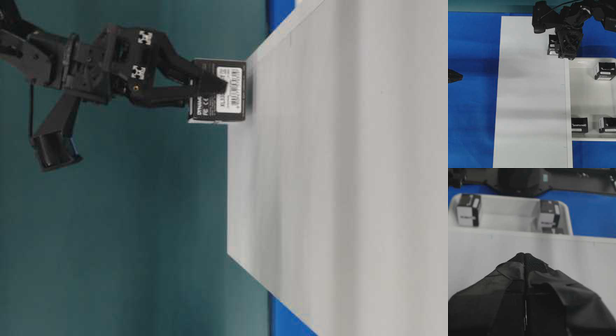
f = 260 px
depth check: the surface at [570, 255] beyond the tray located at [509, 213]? No.
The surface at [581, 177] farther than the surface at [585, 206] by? About 0.123 m.
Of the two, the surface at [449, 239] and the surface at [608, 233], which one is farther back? The surface at [608, 233].
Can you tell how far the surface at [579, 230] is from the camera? About 0.641 m.
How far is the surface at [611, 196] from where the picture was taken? About 0.782 m.
